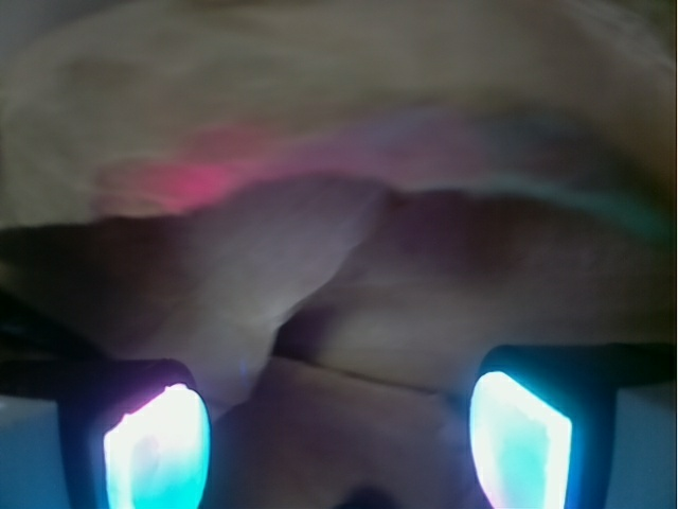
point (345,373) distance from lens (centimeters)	10.9
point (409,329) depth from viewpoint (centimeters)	10.5
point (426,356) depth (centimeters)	10.2
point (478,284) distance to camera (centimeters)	10.0
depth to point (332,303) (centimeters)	11.3
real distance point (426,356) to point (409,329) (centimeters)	0.9
